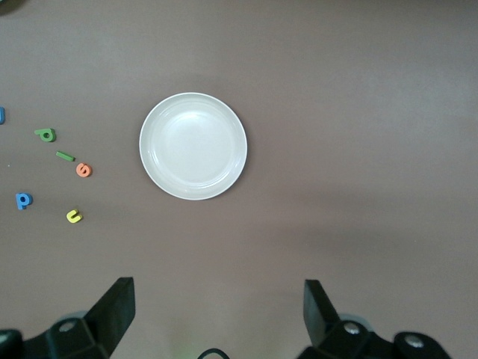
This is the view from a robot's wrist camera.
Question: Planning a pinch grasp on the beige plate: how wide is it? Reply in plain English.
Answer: About 0.203 m, judging by the image.

